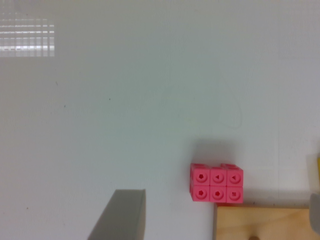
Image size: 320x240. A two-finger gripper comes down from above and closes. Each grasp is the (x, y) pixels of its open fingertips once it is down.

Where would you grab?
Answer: [[213, 205], [214, 156]]

